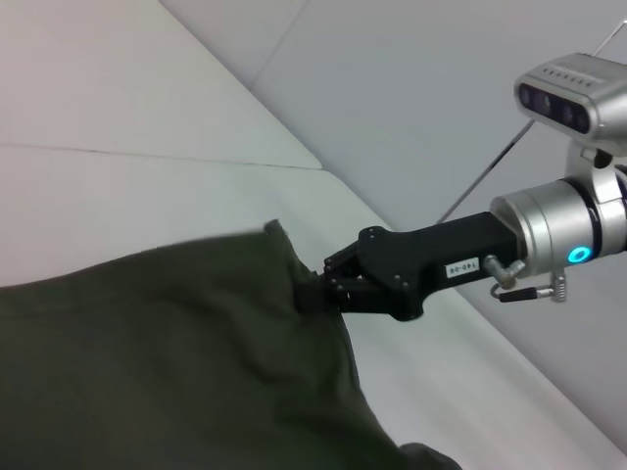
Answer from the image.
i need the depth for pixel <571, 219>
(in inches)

~16.1 in

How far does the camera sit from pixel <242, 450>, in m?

~0.337 m

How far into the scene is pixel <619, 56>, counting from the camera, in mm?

~724 mm

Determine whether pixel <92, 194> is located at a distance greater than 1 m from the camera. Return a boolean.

false

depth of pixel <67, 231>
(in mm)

~402 mm

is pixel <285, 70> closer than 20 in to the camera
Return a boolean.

false

